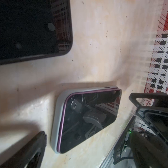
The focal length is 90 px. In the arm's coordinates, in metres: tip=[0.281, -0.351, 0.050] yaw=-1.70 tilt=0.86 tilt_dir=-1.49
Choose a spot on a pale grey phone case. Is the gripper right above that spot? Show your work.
Pale grey phone case: at (59, 110)
Spot straight below the gripper: (70, 125)
Error right in the picture ≈ -0.010 m
Error up in the picture ≈ 0.021 m
Picture right, in the arm's axes = (cos(yaw), sin(yaw)) = (cos(-1.70), sin(-1.70)) = (-0.129, -0.992)
Picture up, in the arm's axes = (-sin(yaw), cos(yaw)) = (0.992, -0.129)
Move = error right * picture right + error up * picture up = -0.010 * (-0.129, -0.992) + 0.021 * (0.992, -0.129) = (0.022, 0.007) m
New position = tip + move = (0.281, -0.351) + (0.022, 0.007) = (0.303, -0.344) m
Distance to move = sqrt(0.022^2 + 0.007^2) = 0.023 m
Lined up (within 0.02 m)? 0.023 >= 0.02, so no
